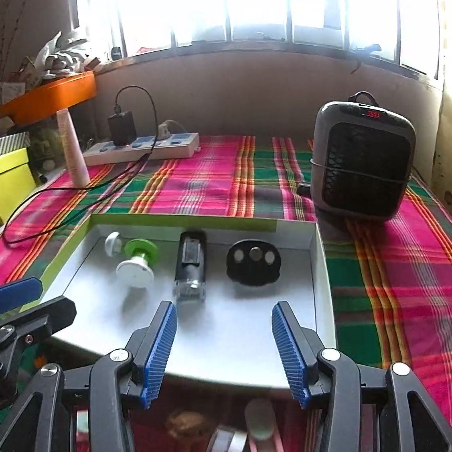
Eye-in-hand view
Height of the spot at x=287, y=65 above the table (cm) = 16
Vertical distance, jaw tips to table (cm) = 6
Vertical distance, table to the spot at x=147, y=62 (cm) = 19
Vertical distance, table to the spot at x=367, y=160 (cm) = 8
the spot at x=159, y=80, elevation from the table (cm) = 14
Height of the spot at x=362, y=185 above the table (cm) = 5
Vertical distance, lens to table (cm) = 17
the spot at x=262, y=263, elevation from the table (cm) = 2
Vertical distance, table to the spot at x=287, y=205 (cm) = 0
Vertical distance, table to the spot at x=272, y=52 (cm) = 19
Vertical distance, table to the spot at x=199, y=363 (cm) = 0
